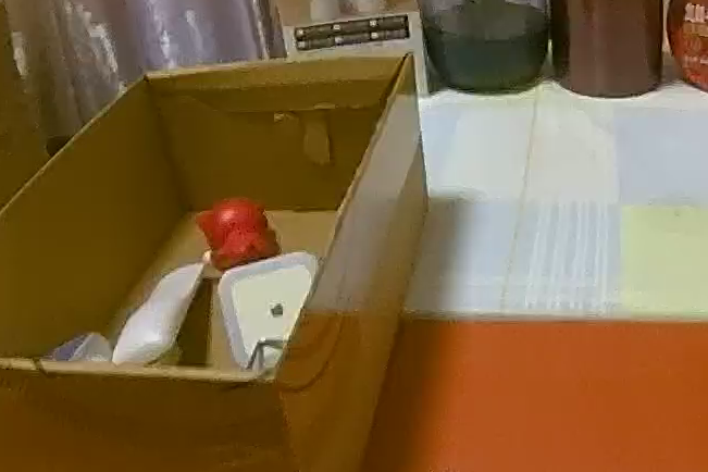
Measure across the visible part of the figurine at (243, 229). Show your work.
Real span ≈ 4.8 cm
Endpoints: (205, 243), (268, 220)
Span in the image = √((268 - 205)² + (243 - 220)²) = 67 px
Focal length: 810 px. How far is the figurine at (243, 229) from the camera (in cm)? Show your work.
Depth = focal length × real span / span in the image = 810 × 4.8 / 67 = 58.0 cm
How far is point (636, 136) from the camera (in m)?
0.672
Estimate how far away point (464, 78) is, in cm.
76.1
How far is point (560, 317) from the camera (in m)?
0.500
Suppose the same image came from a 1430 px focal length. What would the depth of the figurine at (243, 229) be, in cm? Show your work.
Depth = focal length × real span / span in the image = 1430 × 4.8 / 67 = 102.4 cm
